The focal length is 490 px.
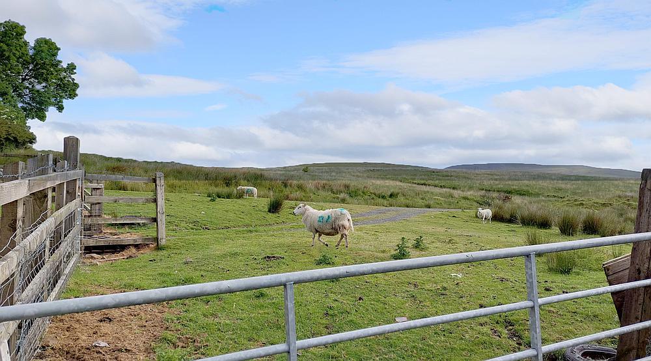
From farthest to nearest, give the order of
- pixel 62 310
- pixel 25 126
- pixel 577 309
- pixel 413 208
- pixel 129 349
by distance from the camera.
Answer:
pixel 25 126
pixel 413 208
pixel 577 309
pixel 129 349
pixel 62 310

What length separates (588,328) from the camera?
6.32 m

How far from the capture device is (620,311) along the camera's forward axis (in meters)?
5.07

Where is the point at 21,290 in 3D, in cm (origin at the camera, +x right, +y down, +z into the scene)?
(-281, 101, 455)

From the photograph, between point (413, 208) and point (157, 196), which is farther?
point (413, 208)

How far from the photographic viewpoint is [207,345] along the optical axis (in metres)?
5.39

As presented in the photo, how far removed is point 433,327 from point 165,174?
25.0 m

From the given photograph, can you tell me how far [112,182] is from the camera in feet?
76.2

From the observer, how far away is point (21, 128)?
1293 inches

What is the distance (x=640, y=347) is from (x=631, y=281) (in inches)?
25.1

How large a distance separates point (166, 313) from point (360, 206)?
21.3m

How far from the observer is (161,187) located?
41.0 feet

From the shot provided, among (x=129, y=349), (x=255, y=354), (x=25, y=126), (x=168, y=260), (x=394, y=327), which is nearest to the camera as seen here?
(x=255, y=354)

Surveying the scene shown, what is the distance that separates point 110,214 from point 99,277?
7.13m

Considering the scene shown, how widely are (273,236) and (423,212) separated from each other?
13672 millimetres

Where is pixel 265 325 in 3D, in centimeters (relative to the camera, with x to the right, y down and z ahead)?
(-73, 175, 597)

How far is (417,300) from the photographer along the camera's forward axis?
23.1 ft

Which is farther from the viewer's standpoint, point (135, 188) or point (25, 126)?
point (25, 126)

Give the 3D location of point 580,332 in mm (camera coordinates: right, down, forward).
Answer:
(3173, 1893, 6137)

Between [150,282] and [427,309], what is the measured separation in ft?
14.6

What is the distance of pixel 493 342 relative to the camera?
5770 millimetres

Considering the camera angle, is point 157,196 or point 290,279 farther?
point 157,196

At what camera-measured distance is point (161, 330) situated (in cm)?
574
